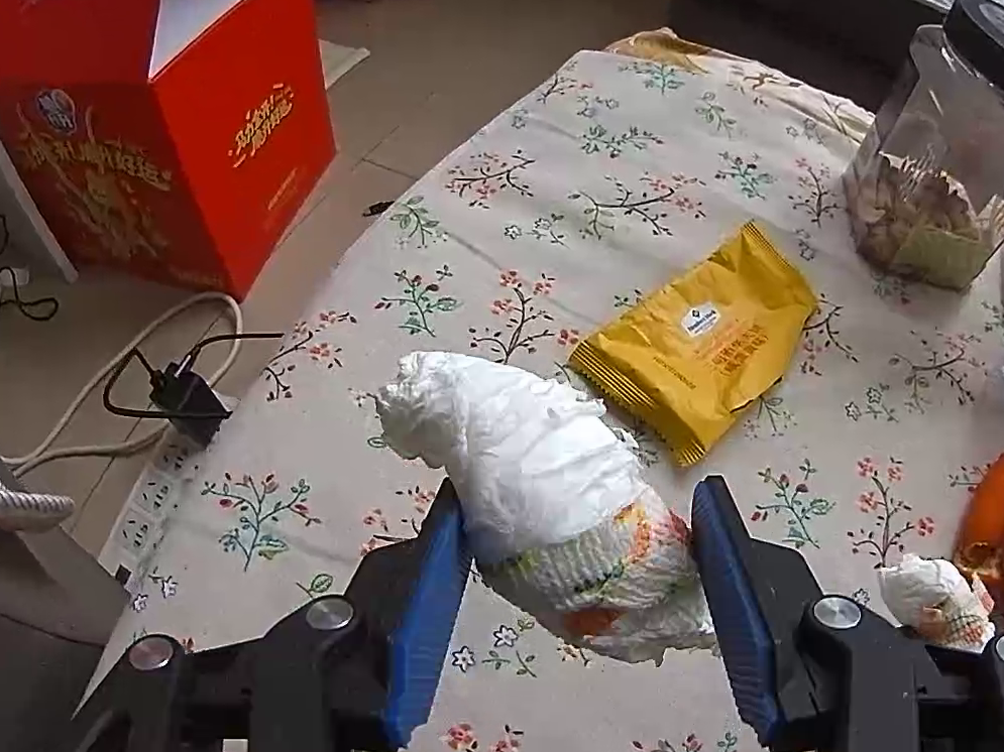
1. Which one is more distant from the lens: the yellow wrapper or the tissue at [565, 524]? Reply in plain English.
Of the yellow wrapper and the tissue at [565, 524], the one farther from the camera is the yellow wrapper.
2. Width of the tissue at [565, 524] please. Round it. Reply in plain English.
For the tissue at [565, 524], the width is 4 centimetres.
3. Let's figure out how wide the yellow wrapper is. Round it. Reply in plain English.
Measured across, the yellow wrapper comes to 7 centimetres.
